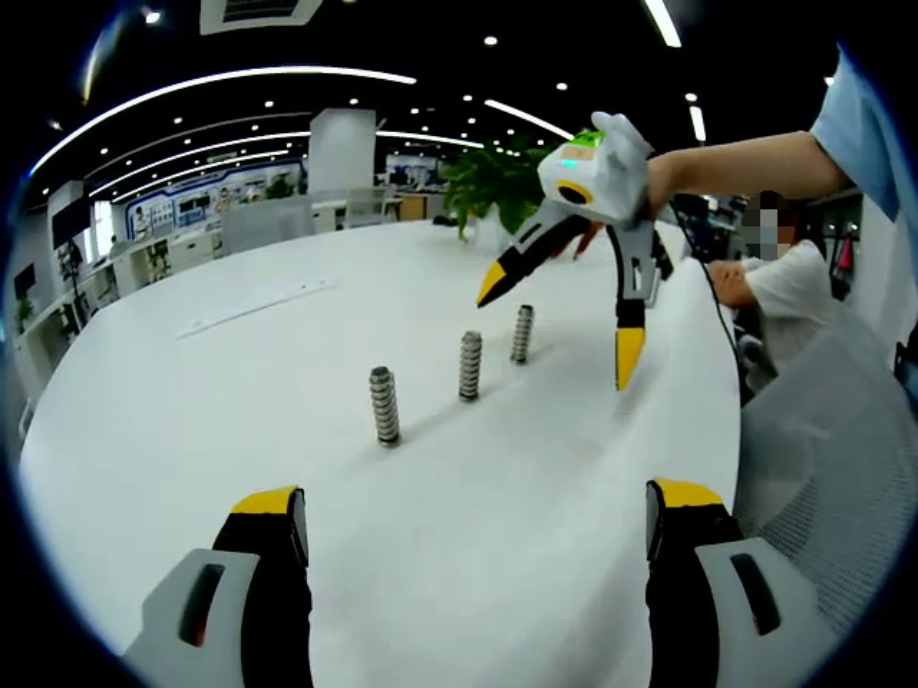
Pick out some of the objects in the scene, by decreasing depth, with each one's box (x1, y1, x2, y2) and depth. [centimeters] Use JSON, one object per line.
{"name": "gray mesh chair", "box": [344, 189, 387, 229], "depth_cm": 270.8}
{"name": "green potted plant", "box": [264, 175, 294, 199], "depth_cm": 219.8}
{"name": "gray mesh chair", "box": [221, 195, 316, 255], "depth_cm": 95.3}
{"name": "green potted plant", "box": [445, 136, 551, 245], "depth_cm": 61.8}
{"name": "white plastic strip", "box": [176, 280, 336, 340], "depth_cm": 33.4}
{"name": "metal spring", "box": [511, 305, 534, 364], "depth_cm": 27.3}
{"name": "metal spring", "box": [459, 331, 482, 401], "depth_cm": 23.7}
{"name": "metal spring", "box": [370, 367, 400, 447], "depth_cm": 17.1}

